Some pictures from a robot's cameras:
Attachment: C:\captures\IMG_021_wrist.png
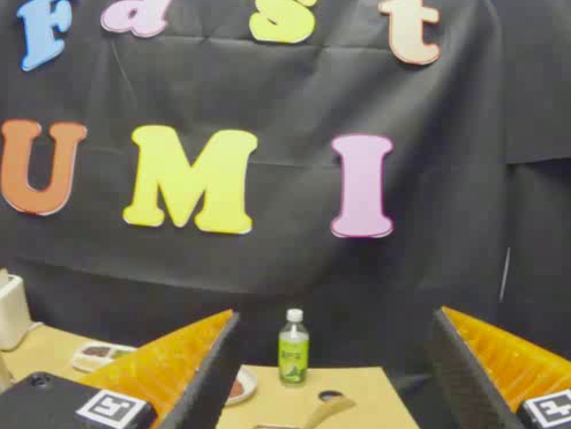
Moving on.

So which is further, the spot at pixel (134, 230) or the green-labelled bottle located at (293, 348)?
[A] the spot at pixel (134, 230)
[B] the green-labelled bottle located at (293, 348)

[A] the spot at pixel (134, 230)

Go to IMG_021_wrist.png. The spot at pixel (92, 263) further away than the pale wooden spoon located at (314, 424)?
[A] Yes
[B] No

[A] Yes

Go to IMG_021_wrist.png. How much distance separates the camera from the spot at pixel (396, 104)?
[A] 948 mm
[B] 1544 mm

[A] 948 mm

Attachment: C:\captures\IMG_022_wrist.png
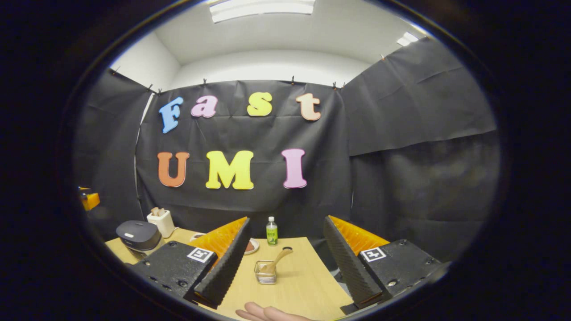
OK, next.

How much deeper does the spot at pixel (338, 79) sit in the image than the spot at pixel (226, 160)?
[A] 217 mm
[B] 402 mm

[A] 217 mm

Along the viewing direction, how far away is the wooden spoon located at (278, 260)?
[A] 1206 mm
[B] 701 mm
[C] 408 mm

[C] 408 mm

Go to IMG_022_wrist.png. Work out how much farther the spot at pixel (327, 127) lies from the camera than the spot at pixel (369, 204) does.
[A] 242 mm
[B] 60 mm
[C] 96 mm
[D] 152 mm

[A] 242 mm

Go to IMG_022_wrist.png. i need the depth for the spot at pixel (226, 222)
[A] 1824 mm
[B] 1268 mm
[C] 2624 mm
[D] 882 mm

[D] 882 mm

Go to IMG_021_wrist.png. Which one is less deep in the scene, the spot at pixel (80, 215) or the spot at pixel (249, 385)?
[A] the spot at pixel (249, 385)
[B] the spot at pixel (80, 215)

[A] the spot at pixel (249, 385)

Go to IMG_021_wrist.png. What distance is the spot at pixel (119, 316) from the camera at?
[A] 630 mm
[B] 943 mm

[B] 943 mm

